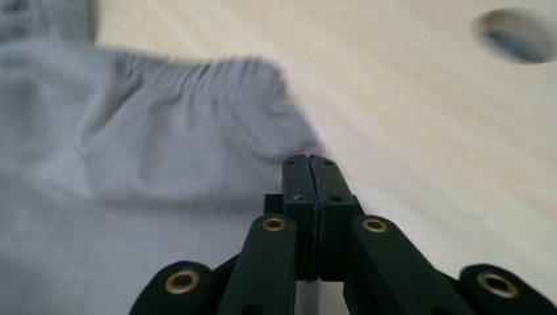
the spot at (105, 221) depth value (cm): 13
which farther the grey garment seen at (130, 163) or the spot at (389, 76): spot at (389, 76)
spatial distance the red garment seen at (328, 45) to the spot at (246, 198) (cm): Not in the image.
